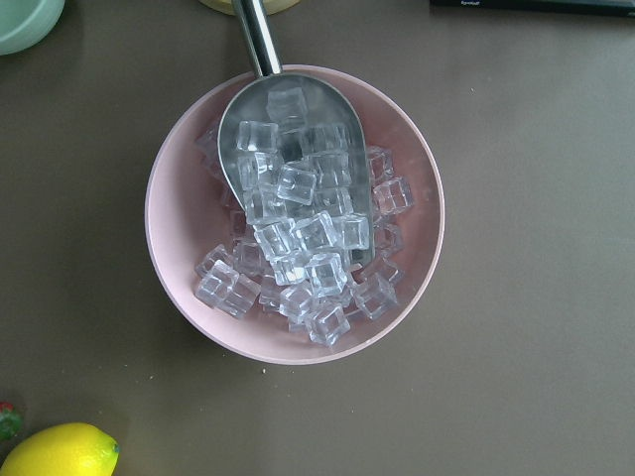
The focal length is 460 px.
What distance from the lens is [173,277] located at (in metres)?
0.32

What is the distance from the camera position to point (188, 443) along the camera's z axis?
15.66 inches

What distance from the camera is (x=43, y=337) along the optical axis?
1.312 ft

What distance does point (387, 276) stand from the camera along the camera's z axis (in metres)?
0.33

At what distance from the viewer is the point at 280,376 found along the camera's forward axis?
1.308ft

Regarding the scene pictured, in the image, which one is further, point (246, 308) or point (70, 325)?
point (70, 325)

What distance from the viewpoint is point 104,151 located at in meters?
0.40

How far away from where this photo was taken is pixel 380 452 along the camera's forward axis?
0.40m

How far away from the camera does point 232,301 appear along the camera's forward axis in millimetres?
336

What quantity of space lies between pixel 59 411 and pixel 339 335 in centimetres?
26.6

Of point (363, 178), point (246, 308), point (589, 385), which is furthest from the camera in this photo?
point (589, 385)

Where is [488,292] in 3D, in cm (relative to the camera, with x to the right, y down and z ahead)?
(14.8, 4.8, 39.9)

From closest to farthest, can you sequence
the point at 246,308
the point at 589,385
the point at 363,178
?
the point at 363,178
the point at 246,308
the point at 589,385

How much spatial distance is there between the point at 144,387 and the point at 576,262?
392 mm

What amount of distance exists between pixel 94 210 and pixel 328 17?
0.27 meters

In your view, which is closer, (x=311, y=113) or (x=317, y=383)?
(x=311, y=113)

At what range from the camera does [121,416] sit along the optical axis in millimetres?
398

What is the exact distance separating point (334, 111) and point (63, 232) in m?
0.27

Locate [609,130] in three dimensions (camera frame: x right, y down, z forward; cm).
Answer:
(25.5, -9.3, 40.1)

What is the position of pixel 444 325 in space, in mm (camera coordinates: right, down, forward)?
(110, 78, 399)

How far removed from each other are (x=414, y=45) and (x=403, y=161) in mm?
132

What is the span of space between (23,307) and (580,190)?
1.634 ft

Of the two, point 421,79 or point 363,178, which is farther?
point 421,79
